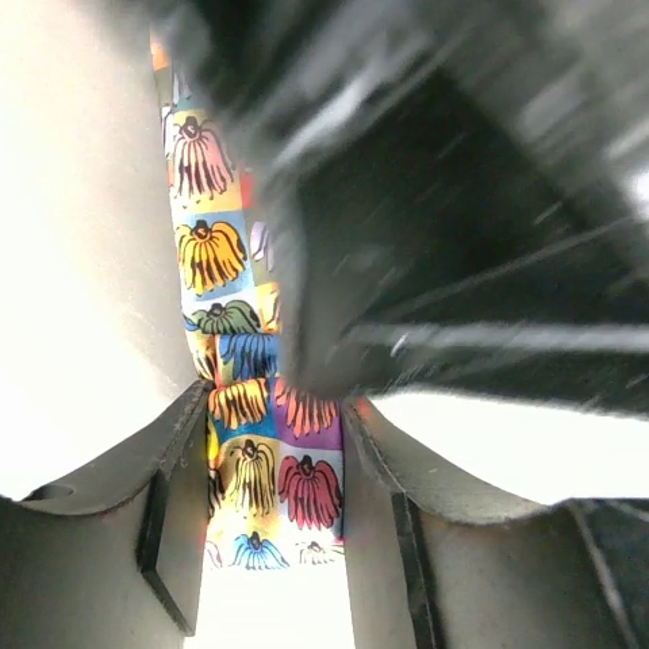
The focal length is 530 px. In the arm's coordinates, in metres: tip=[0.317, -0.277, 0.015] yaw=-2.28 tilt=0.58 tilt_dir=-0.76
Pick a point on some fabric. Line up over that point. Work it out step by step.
Fabric: at (273, 438)
Going straight down, the gripper lands at: (273, 393)
Gap right in the picture ≈ -0.001 m
Gap up in the picture ≈ -0.002 m
Picture right, in the arm's axes = (cos(yaw), sin(yaw)) = (cos(-2.28), sin(-2.28)) = (-0.651, -0.759)
Picture up, in the arm's axes = (-sin(yaw), cos(yaw)) = (0.759, -0.651)
Move = gap right × picture right + gap up × picture up = -0.001 × (-0.651, -0.759) + (-0.002) × (0.759, -0.651) = (-0.001, 0.002) m
Target = tip + move = (0.317, -0.277) + (-0.001, 0.002) = (0.316, -0.275) m
Length of the move = √((-0.001)² + 0.002²) = 0.002 m
Lined up to begin with (within 0.02 m)? 0.002 < 0.02, so yes
